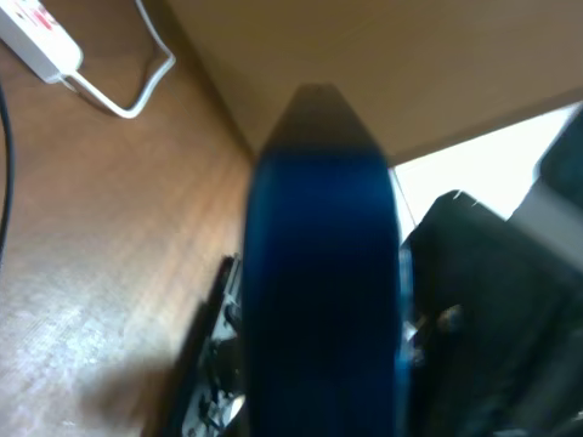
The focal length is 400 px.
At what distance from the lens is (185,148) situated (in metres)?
0.63

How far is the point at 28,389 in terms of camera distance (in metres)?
0.30

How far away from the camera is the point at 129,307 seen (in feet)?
1.35

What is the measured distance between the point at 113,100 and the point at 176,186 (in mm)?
135

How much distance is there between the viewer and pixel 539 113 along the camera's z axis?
770mm

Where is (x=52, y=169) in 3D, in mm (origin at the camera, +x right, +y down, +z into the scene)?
(-226, -47, 389)

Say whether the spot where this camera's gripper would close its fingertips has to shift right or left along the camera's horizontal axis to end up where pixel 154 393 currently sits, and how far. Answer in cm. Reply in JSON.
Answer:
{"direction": "left", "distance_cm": 14.2}

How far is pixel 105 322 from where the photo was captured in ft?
1.24

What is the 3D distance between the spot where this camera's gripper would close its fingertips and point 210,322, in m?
0.46

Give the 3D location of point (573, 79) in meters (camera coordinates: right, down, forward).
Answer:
(0.553, -0.273, 0.728)

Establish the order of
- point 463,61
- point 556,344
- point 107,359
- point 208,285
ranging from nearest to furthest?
point 556,344, point 107,359, point 208,285, point 463,61

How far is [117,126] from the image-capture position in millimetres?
499

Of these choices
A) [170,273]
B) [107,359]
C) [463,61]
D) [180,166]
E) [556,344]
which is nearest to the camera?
[556,344]

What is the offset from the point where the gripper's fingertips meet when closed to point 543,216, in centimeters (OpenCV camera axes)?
(7.5, -3.4, 2.6)

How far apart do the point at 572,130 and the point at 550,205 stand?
0.02m

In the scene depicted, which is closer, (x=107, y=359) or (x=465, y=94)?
(x=107, y=359)

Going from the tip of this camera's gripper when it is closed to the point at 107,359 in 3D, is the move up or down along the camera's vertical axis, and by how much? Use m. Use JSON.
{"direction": "down", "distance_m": 0.094}

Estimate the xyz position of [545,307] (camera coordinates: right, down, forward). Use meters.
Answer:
(0.071, 0.025, 0.105)

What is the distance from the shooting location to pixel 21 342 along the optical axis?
0.31 m

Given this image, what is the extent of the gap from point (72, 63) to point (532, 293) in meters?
0.47

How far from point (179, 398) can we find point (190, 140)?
1.309 feet

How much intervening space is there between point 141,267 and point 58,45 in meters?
0.24

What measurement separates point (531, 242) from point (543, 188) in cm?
1.8

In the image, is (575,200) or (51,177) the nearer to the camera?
(575,200)

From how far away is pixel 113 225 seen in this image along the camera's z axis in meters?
0.43

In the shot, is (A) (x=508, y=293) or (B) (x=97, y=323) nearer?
(A) (x=508, y=293)

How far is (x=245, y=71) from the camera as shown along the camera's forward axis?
2.698 ft
